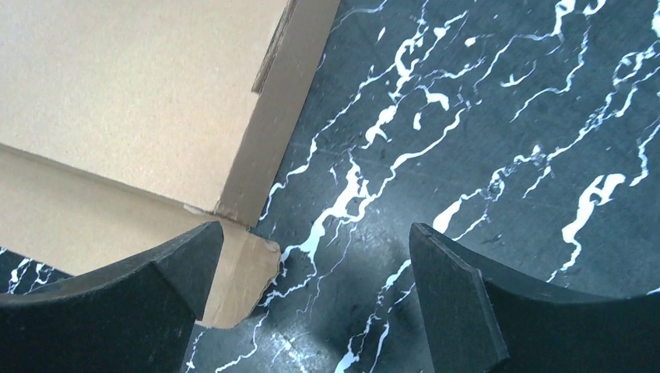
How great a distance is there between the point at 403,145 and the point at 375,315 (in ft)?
0.342

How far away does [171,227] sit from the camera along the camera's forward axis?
0.215 m

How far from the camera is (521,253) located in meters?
0.193

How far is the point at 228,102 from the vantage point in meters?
0.161

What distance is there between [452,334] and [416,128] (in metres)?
0.143

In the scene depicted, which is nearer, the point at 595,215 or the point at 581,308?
the point at 581,308

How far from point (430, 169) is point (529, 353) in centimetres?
15.4

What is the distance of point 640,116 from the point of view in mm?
203

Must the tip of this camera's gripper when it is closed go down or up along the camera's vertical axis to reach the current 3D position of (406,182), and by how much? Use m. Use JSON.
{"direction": "up", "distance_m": 0.022}

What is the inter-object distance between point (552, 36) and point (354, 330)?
228 mm

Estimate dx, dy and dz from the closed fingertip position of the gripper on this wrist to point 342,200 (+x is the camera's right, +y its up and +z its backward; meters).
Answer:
(0.015, 0.011, -0.060)

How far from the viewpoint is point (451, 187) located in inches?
8.05

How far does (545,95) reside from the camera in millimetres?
212

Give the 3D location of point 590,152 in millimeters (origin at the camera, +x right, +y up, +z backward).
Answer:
(157, 23, -201)

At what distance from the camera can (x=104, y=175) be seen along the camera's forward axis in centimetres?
15.9

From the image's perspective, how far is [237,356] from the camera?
0.638 ft

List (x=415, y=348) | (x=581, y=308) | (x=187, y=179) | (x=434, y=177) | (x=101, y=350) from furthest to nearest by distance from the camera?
(x=434, y=177), (x=415, y=348), (x=187, y=179), (x=101, y=350), (x=581, y=308)

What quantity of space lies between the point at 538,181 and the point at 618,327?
17.7 cm

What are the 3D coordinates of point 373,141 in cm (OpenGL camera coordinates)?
(2.8, 3.1, -21.6)

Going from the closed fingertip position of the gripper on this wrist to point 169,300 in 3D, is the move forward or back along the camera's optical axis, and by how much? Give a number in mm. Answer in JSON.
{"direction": "back", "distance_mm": 49}

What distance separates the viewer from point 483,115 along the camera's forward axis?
0.698ft

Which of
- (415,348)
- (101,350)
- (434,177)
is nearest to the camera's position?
(101,350)

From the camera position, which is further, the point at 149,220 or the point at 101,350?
the point at 149,220

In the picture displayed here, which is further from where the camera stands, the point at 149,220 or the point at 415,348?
the point at 149,220

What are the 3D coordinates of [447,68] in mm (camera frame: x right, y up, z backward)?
(78, 80, -222)

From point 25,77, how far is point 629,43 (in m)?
0.356

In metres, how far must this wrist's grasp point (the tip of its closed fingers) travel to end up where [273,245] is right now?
0.065
